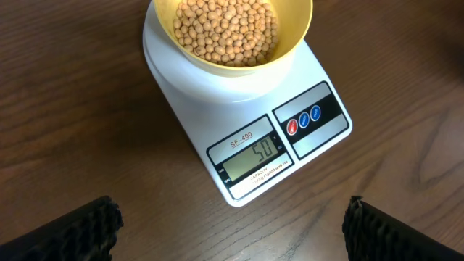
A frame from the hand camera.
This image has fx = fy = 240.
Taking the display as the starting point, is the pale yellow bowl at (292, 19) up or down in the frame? up
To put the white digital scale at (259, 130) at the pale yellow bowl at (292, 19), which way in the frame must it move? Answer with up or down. up
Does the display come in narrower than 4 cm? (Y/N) Y
